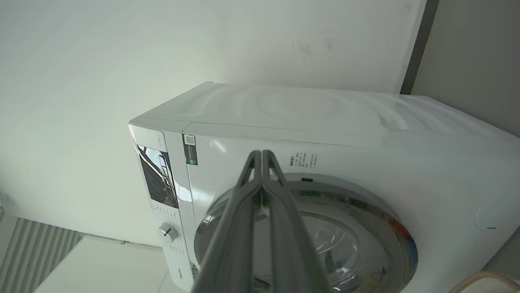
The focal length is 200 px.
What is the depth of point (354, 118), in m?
0.46
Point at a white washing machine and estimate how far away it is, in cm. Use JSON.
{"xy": [401, 170], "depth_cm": 34.7}
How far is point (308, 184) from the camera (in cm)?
34.2
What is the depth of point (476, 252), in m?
0.42
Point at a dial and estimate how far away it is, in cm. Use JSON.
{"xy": [167, 233], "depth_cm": 49.4}
